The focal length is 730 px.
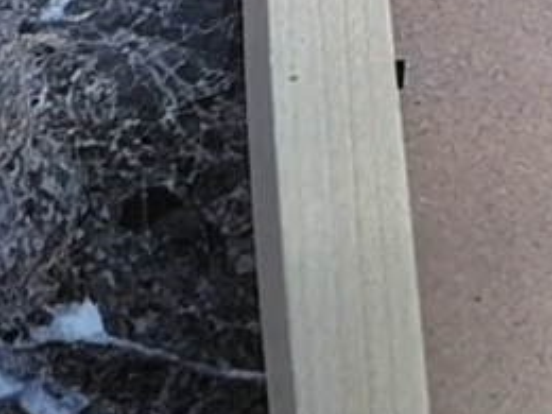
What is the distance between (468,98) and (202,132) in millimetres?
44

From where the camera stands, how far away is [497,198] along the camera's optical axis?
4.47 inches

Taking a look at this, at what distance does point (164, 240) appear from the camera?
11.6 cm

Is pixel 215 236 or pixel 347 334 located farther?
pixel 215 236

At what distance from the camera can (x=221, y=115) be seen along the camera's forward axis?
0.12m

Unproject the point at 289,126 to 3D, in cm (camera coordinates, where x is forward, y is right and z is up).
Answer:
(10.2, 0.2, 1.1)

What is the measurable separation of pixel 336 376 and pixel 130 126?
0.176 ft

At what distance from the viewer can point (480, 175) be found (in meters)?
0.11

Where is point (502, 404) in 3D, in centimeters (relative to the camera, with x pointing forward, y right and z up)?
(10.7, 3.5, -3.1)

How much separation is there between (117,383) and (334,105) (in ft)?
0.18

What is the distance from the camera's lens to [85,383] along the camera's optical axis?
0.11 meters

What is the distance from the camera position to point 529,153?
0.12 meters

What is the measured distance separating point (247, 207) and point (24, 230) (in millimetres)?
37

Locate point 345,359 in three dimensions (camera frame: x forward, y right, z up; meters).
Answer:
(0.096, 0.009, -0.021)

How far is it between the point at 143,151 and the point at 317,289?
0.131 ft

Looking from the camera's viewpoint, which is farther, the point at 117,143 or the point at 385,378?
the point at 117,143

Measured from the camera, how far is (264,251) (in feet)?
0.36

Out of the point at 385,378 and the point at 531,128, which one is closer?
the point at 385,378

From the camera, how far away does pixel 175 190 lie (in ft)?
0.39

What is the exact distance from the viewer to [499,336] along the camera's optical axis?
0.11 m

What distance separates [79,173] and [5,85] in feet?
0.07
